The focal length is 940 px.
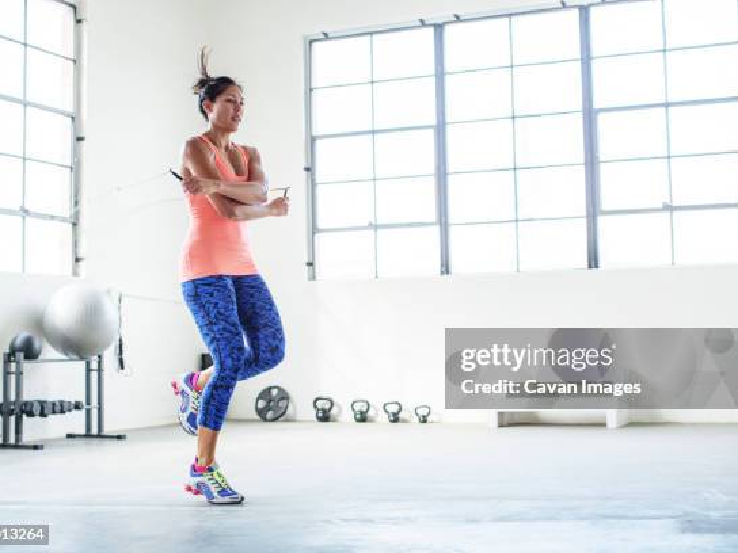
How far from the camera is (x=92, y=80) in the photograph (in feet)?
23.6

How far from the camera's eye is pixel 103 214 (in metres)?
7.23

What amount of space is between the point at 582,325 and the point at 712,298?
980 mm

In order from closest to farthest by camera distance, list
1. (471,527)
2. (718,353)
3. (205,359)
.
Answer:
1. (471,527)
2. (718,353)
3. (205,359)

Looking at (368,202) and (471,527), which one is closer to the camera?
(471,527)

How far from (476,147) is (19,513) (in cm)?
540

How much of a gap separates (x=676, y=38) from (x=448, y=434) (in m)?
3.57

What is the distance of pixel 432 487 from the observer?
3734 mm

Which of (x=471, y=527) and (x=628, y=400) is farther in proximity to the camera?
(x=628, y=400)

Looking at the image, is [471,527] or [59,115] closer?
[471,527]

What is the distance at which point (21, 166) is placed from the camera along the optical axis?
664 centimetres

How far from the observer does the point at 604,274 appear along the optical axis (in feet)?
24.0

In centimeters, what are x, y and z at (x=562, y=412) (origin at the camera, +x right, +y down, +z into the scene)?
(148, 104, 718)

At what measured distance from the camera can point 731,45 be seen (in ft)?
23.6

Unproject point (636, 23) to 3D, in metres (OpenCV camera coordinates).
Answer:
(2.12, -2.00, 7.44)

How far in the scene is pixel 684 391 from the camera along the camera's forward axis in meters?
6.98

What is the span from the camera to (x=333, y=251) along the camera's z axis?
823 centimetres

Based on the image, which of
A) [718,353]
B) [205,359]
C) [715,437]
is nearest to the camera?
[715,437]

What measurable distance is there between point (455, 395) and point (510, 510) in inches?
180

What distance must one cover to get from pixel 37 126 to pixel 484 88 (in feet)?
11.6

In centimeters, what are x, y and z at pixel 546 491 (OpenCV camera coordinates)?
(66, 80, 351)

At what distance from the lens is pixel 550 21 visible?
7666mm

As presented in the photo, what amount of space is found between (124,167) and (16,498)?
4.29 meters
